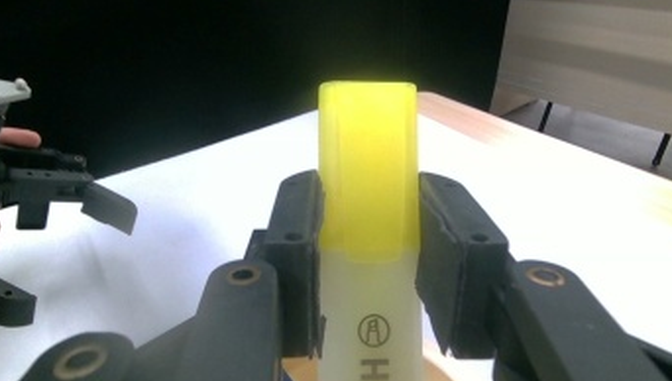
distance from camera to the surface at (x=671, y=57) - 1.157 meters
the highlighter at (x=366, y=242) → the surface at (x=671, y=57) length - 1.441 meters
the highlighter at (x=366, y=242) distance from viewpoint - 0.097 meters
